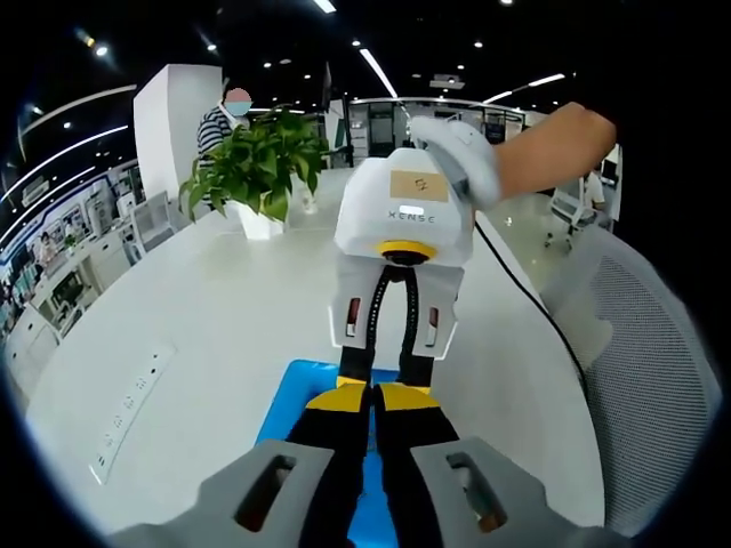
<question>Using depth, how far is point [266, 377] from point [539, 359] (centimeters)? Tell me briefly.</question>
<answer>Looks like 34.0 cm.</answer>
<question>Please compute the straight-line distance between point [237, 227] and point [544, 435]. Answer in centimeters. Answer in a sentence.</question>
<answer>That's roughly 90.2 cm.</answer>
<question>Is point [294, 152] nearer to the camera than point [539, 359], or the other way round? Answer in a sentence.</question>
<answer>Point [539, 359] is nearer the lens.</answer>
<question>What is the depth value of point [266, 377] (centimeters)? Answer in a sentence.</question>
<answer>I'd say 25.1 cm.</answer>
